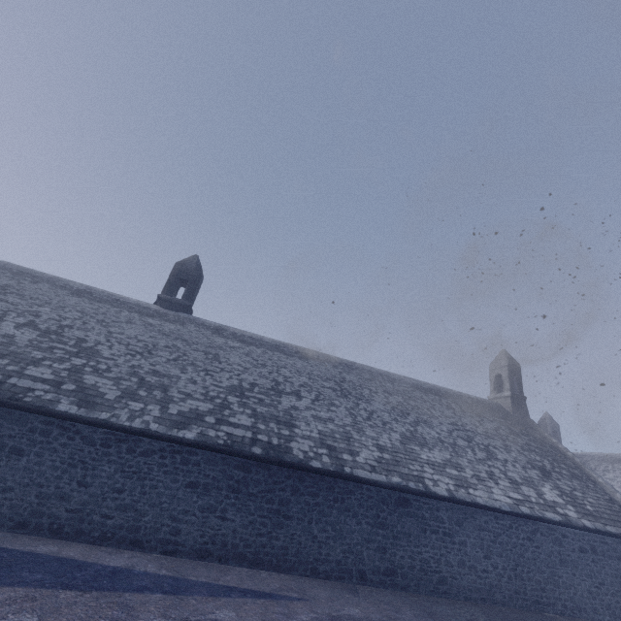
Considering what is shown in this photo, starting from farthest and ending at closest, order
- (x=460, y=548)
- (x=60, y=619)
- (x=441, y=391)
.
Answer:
1. (x=441, y=391)
2. (x=460, y=548)
3. (x=60, y=619)

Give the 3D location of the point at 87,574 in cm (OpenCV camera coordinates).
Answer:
(-468, 555, 652)

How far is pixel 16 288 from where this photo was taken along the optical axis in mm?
14195

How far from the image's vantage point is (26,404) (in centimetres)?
870

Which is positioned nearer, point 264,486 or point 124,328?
point 264,486

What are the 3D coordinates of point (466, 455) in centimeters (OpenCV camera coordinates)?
(699, 651, 1393)

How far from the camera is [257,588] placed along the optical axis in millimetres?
7656

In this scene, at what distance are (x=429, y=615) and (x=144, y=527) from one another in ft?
26.4

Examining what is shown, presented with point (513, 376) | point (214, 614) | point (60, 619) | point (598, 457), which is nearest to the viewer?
point (60, 619)

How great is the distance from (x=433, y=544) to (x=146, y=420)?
10.3 m

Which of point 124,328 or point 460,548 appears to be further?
point 124,328

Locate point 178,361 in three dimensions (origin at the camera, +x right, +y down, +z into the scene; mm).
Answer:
(-5692, 2189, 13344)

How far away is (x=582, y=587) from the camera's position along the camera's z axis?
37.4ft

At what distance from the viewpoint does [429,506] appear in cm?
1095

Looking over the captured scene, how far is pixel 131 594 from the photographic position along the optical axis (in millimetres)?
6133

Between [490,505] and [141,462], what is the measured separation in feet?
39.7

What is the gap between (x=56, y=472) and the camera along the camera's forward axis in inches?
333

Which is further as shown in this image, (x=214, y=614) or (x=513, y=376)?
(x=513, y=376)

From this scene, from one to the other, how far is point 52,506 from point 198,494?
11.9ft

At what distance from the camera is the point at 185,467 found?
935 cm

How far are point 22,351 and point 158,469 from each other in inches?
250

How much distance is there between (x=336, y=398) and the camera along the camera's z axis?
14.7 metres

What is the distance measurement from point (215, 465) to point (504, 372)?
20591 mm
